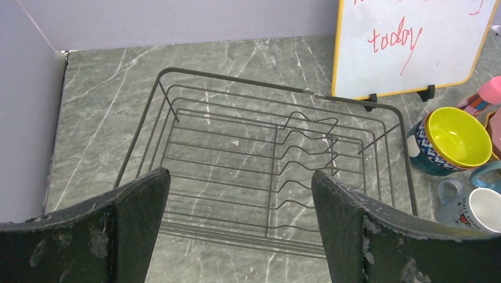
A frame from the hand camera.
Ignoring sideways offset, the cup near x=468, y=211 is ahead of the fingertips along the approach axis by 0.08m.
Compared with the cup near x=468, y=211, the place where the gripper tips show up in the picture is higher.
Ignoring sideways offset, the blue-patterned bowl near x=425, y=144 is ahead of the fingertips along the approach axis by 0.20m.
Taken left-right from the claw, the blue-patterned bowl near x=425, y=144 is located 0.31m to the right.
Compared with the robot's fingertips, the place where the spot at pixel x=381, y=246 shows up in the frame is lower.
